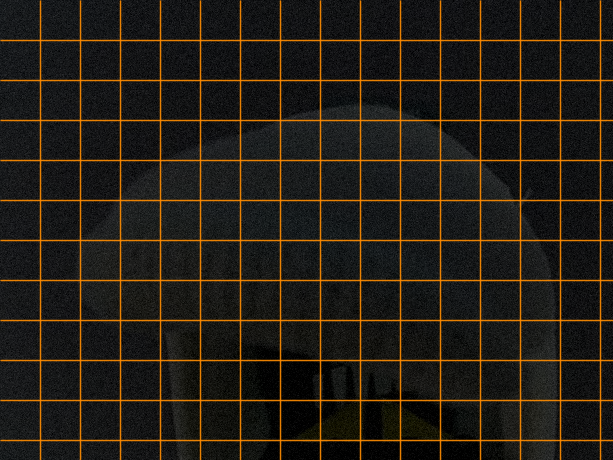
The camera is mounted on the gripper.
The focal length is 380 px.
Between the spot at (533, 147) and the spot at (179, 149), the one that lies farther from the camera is the spot at (179, 149).
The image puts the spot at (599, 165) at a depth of twelve centimetres.
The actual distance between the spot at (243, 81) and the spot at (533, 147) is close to twelve centimetres.
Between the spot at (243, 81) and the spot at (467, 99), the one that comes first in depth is the spot at (467, 99).
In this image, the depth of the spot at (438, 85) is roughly thirteen centimetres.
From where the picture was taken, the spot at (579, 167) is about twelve centimetres away.
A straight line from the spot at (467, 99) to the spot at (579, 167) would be five centimetres long.
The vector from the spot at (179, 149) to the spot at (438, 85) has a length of eleven centimetres.
